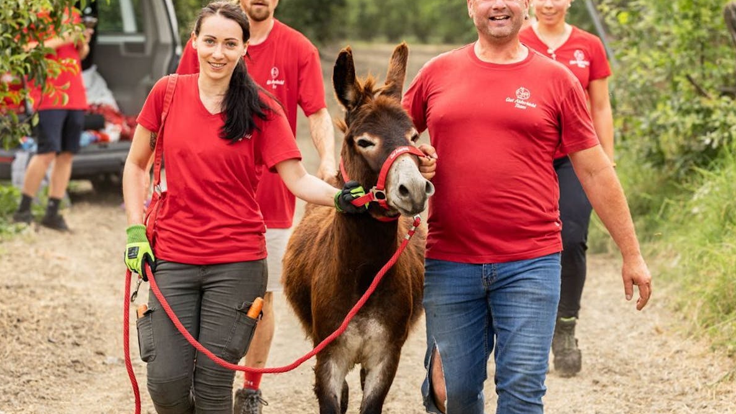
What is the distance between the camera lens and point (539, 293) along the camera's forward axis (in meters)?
8.05

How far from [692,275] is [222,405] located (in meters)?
7.26

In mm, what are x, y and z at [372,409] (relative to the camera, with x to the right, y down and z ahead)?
(17, 838, 8835)

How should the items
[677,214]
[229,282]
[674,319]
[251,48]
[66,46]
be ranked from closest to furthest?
1. [229,282]
2. [251,48]
3. [674,319]
4. [677,214]
5. [66,46]

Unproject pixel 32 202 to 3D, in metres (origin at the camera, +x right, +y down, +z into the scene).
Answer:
(-3.38, -0.04, 21.56)

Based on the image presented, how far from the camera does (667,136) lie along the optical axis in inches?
747

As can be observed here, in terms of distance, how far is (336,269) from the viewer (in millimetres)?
8682

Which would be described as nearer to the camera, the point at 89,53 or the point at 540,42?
the point at 540,42

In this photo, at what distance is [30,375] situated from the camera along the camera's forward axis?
40.9 ft

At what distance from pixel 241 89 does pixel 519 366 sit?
5.13 ft

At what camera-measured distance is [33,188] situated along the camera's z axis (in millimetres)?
20091

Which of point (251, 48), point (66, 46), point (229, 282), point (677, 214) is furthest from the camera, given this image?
point (66, 46)

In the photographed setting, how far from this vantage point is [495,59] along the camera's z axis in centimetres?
825

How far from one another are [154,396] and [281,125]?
4.03ft

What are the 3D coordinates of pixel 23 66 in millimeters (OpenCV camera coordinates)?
(-2123, -869, 13195)

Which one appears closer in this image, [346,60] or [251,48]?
[346,60]

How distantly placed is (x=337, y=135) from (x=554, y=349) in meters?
23.0

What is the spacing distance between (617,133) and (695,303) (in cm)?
634

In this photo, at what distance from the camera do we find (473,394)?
842cm

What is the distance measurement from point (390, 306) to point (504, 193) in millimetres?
945

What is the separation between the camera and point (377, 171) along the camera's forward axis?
802cm

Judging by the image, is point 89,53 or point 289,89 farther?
point 89,53

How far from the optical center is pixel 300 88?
1083cm
